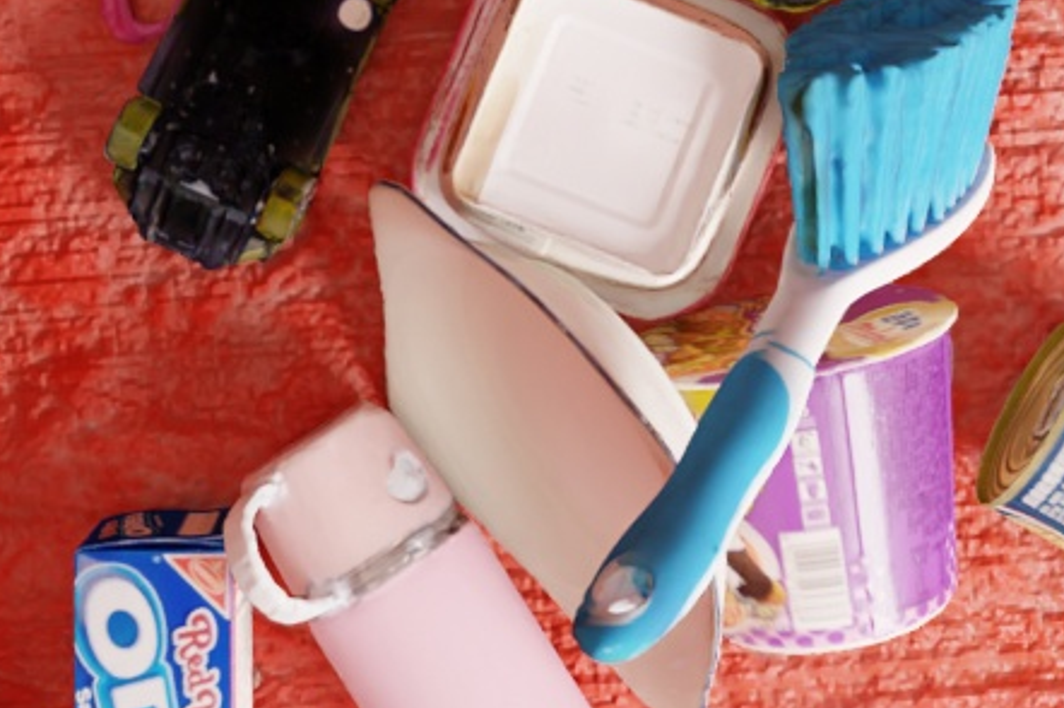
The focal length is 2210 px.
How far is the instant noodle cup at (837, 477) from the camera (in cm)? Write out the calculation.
Endpoints: (756, 302), (759, 652)
Actual size ≈ 11.5 cm
Apparent size = √((759 − 756)² + (652 − 302)²) = 350 px
Distance = focal length × actual size / apparent size = 2210 × 11.5 / 350 = 72.6 cm
